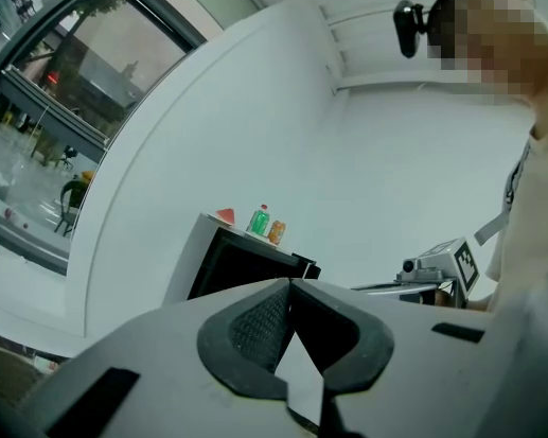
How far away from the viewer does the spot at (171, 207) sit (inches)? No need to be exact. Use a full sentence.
In camera coordinates, the spot at (171, 207) has a depth of 24 inches.
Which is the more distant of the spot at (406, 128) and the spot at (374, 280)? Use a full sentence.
Looking at the spot at (406, 128) and the spot at (374, 280), the one further back is the spot at (406, 128).
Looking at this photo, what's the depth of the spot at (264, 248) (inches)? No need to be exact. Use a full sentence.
The estimated depth of the spot at (264, 248) from the camera is 19 inches.
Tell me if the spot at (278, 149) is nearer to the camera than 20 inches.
no
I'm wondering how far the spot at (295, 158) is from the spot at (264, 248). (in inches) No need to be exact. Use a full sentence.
The spot at (264, 248) and the spot at (295, 158) sit about 31 inches from each other.
